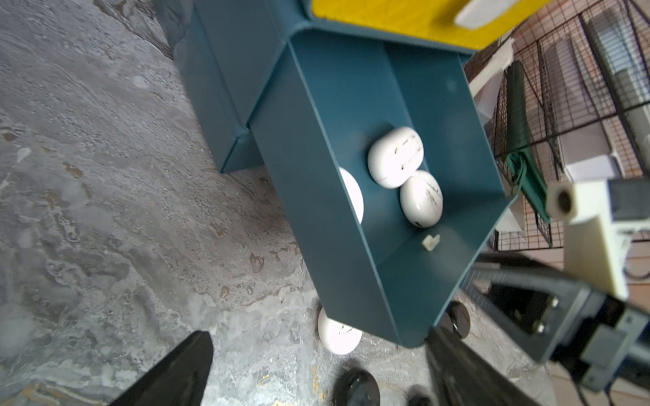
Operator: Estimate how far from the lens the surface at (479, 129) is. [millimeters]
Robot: roughly 207 mm
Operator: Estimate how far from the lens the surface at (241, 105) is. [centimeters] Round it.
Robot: roughly 12 cm
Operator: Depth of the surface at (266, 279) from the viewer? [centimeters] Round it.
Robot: roughly 20 cm
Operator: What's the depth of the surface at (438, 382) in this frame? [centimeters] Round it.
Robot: roughly 9 cm
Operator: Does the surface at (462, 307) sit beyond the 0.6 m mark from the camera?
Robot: no
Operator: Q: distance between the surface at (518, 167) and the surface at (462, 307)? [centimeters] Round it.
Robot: roughly 22 cm
